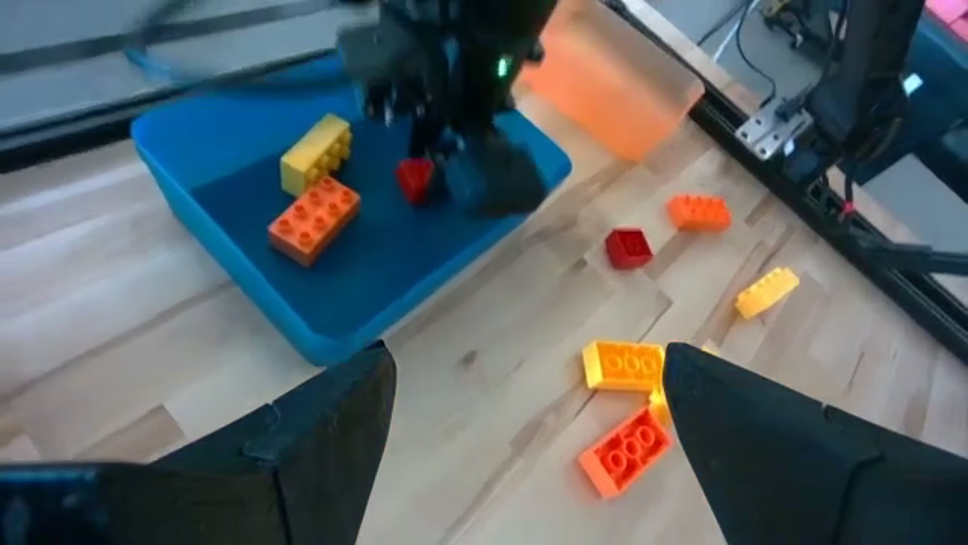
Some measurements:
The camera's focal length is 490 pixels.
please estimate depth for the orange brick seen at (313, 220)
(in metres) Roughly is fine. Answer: ~0.34m
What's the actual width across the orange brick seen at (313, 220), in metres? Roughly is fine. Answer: ~0.04m
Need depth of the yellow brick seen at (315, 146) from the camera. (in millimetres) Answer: ~360mm
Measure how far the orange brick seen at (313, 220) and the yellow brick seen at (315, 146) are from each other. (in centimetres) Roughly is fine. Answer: ~6cm
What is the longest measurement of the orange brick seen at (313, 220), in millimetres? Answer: ~67mm
